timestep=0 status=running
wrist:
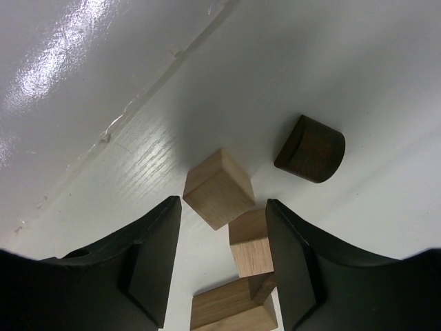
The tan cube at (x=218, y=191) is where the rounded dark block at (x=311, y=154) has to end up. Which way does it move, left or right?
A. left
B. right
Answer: A. left
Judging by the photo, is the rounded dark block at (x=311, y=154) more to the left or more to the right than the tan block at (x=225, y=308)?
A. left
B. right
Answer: B. right
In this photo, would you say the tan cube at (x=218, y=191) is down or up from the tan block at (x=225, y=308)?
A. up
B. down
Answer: A. up
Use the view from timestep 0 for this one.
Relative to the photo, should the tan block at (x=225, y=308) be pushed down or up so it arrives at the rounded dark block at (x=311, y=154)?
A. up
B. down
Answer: A. up
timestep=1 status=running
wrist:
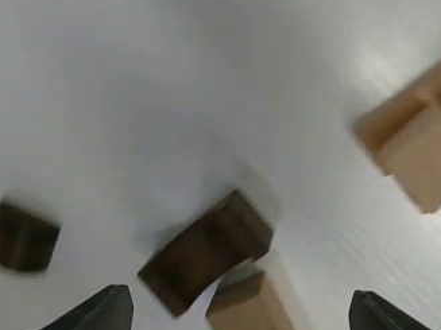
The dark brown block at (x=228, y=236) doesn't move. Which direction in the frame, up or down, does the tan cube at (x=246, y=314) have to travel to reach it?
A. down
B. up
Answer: B. up
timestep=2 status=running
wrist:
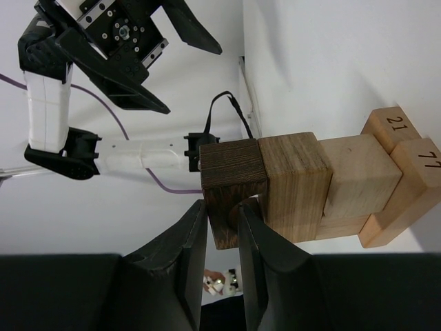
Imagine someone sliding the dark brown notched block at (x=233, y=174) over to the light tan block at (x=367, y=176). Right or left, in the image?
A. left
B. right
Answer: B. right
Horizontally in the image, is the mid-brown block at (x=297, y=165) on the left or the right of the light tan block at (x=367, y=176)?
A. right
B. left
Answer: B. left
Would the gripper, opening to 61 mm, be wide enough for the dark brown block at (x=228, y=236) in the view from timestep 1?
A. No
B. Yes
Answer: B. Yes
